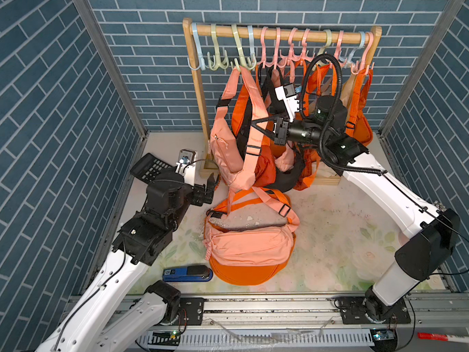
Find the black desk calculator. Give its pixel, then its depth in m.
(150, 168), 1.062 m
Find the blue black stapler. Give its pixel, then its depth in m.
(169, 273), 0.788 m
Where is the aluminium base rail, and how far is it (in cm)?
(389, 323), 73.0 cm
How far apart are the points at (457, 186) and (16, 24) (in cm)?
131.4
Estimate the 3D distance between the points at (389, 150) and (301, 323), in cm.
88.3
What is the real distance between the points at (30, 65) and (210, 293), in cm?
80.0
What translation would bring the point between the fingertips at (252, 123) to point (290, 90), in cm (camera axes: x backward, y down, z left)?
6.4, -7.1, -9.2
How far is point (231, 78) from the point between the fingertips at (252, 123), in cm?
16.3
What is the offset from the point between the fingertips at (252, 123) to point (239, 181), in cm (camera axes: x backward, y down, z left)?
-8.3, 16.2, 3.7
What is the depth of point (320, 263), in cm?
84.9
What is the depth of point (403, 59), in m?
0.99
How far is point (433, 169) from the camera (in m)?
0.94
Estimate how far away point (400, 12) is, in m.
0.85
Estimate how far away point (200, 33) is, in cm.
70.8
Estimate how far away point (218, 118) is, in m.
0.86
